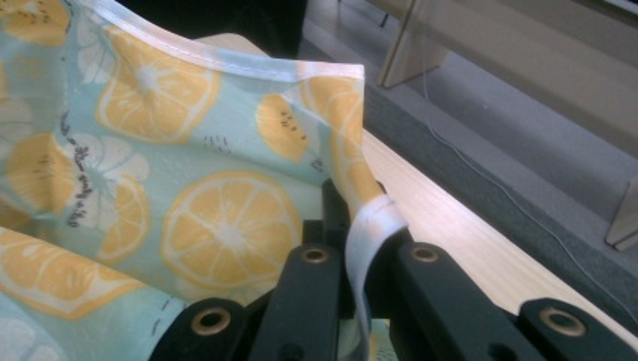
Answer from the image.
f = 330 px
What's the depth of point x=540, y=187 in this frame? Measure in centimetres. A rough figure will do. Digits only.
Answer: 136
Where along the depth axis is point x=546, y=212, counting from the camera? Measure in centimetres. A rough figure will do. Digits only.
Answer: 127
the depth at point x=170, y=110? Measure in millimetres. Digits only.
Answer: 163
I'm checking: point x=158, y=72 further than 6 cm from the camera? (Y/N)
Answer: Y
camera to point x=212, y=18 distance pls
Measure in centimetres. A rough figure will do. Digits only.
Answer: 116
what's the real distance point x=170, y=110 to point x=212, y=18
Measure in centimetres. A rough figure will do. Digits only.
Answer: 118
